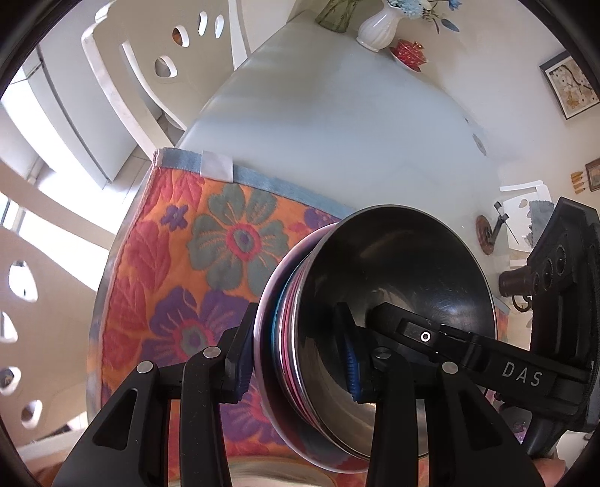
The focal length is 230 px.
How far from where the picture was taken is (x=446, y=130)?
1.404 feet

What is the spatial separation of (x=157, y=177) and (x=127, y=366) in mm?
180

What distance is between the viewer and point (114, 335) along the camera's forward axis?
14.4 cm

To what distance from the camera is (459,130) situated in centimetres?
46.7

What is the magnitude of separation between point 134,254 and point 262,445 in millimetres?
217

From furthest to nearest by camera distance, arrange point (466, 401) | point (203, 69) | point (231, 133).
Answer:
point (203, 69), point (231, 133), point (466, 401)

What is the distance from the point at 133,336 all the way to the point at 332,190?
0.256 metres

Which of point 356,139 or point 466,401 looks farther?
point 356,139

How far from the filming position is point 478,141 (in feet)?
1.702

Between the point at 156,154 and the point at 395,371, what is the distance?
0.816ft

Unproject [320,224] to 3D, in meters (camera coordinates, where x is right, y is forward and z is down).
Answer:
(0.023, 0.238, -0.027)

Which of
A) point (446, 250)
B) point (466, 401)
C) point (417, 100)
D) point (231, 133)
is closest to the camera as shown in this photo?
point (466, 401)

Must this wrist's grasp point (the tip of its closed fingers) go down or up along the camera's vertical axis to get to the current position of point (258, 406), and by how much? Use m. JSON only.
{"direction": "down", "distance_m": 0.109}

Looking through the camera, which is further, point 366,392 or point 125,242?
point 125,242

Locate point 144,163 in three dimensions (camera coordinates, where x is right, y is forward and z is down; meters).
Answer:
(-0.680, 0.805, -0.386)

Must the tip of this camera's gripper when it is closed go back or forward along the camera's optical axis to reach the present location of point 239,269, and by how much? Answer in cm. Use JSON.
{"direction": "forward", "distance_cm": 6.7}

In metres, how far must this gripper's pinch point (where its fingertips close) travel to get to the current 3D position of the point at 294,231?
0.109

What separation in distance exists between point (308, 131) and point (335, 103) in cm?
9.3

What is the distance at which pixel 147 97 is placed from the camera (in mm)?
206

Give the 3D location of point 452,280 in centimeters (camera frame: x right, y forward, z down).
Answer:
(9.2, 11.4, 1.8)

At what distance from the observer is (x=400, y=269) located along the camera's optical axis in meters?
0.128

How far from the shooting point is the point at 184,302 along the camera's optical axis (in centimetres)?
17.4

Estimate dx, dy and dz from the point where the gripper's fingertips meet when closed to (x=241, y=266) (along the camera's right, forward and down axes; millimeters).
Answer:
(-49, 69, -20)

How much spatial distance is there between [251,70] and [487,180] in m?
0.644

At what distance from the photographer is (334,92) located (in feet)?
1.022

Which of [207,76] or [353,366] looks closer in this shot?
[353,366]

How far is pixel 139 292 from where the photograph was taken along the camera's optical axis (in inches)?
6.34
